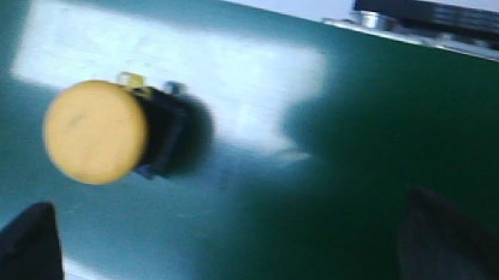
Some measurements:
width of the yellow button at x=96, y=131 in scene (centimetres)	3
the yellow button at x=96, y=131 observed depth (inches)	7
